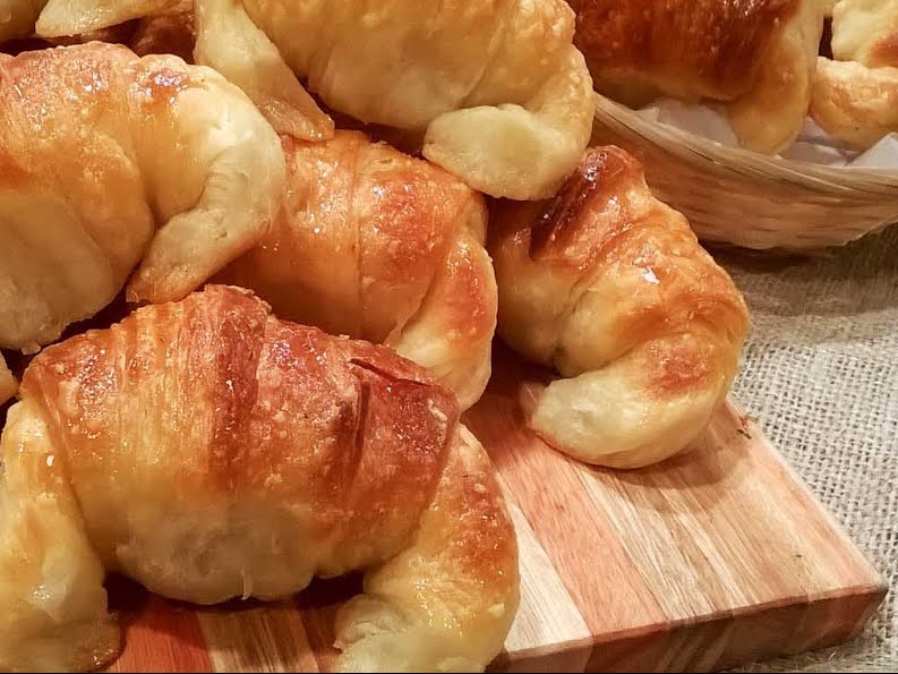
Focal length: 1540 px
If I'm looking through this camera, how far away is the croissant at pixel (239, 489)? Answer in meters.
0.340 metres
Estimate the distance that separates the wicker basket at pixel (778, 185) and the croissant at pixel (239, 489). Answer in meters.
0.234 metres
